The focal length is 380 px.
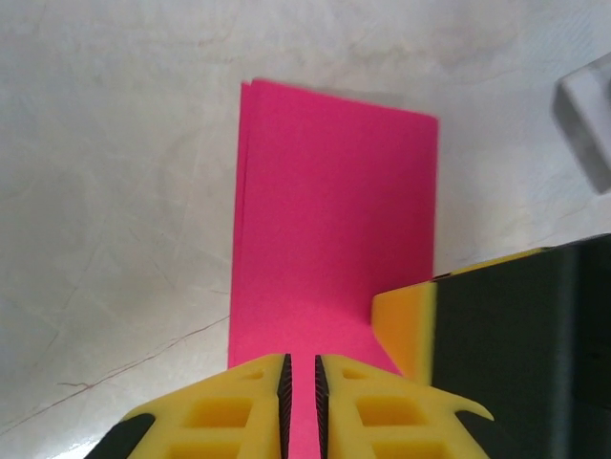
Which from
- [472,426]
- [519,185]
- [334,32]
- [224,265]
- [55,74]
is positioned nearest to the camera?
[472,426]

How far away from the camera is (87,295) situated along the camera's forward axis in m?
0.102

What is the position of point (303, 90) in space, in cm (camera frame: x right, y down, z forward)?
(0.1, -5.3, 14.2)

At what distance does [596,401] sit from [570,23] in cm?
31.3

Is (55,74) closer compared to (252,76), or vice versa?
(55,74)

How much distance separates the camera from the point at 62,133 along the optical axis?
3.84 inches

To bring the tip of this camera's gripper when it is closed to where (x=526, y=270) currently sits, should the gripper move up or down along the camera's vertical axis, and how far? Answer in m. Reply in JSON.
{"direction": "up", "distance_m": 0.025}

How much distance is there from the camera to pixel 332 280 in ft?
0.501

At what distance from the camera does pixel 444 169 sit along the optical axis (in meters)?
0.198

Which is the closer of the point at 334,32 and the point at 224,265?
the point at 224,265

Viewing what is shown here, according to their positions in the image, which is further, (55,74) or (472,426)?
(55,74)

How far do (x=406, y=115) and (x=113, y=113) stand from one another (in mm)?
128

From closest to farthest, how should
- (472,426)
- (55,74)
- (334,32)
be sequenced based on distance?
(472,426)
(55,74)
(334,32)

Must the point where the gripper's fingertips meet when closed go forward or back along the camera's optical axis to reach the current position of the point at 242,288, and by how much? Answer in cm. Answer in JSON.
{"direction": "forward", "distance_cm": 3.7}

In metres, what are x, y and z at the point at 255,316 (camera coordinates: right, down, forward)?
(-0.016, 0.030, 0.133)

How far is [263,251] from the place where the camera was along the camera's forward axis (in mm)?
134

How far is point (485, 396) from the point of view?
102 millimetres

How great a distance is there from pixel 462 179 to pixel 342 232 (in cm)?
9.5

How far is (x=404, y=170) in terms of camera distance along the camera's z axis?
6.99 inches

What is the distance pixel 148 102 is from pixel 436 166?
143mm

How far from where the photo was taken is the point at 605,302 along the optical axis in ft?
0.312

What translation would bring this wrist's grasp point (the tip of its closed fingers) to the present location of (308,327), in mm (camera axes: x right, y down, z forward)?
(3, 3, 54)

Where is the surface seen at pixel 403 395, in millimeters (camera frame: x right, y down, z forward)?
(19, 31, 70)

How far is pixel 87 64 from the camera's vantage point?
0.100m

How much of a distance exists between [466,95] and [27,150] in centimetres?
20.5

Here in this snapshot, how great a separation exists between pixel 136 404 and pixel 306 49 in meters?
0.135

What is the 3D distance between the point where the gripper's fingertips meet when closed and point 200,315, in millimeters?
45
